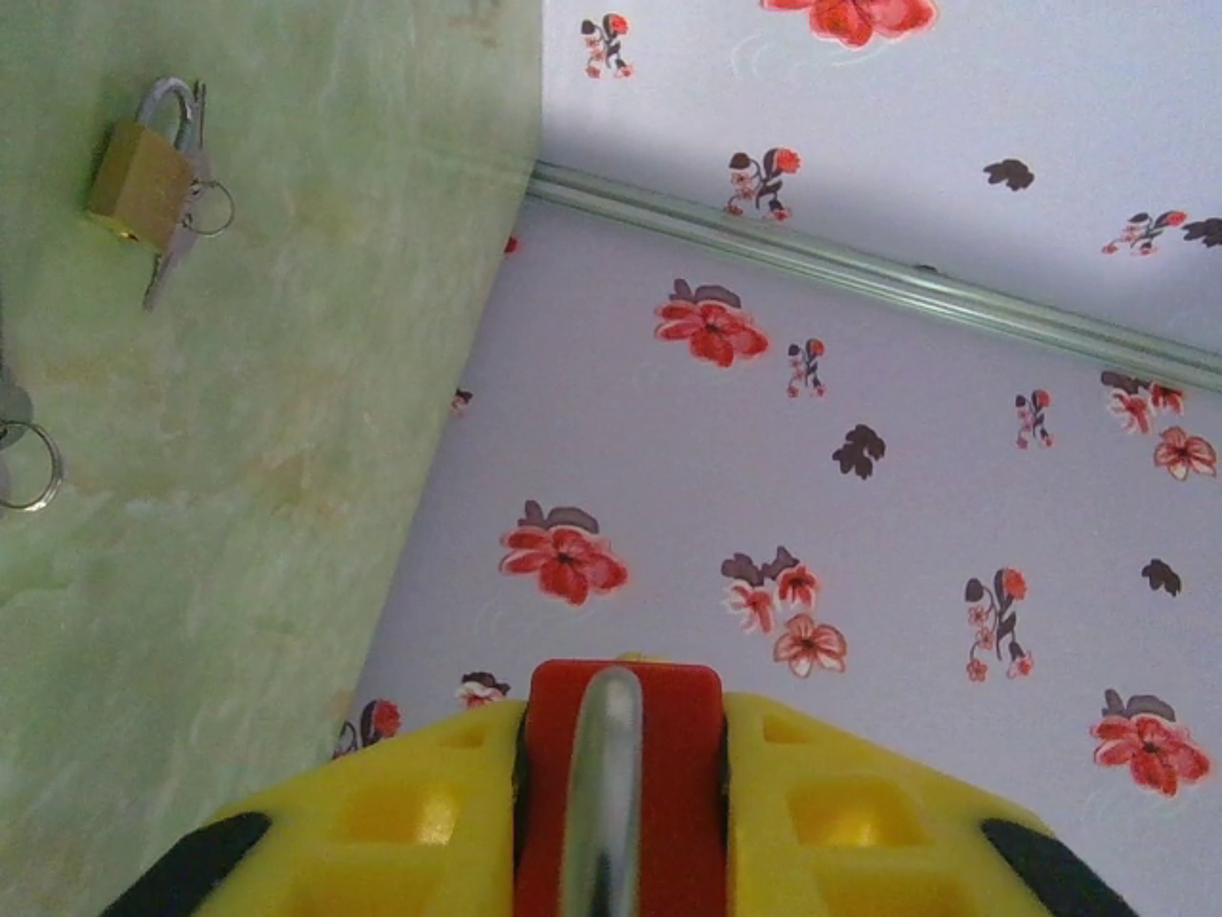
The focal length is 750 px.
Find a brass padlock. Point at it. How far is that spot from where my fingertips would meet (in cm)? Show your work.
Where the fingertips would meet: pixel (619, 692), depth ≈ 9.5 cm
Brass padlock: pixel (142, 186), depth ≈ 18.2 cm
Ahead = object depth - fingertip depth = 18.2 - 9.5 = 8.7 cm
Right of the fingertips ≈ -11.6 cm
Down from the fingertips ≈ -9.6 cm
Distance = sqrt(ahead^2 + right^2 + down^2) = sqrt(8.7^2 + (-11.6)^2 + (-9.6)^2) = 17.4 cm
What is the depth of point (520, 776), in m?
0.07
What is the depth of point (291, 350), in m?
0.31
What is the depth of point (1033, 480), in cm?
75.8
